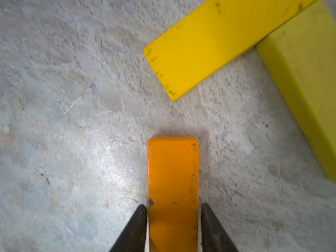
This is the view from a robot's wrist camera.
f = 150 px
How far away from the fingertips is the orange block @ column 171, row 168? About 3.2 centimeters
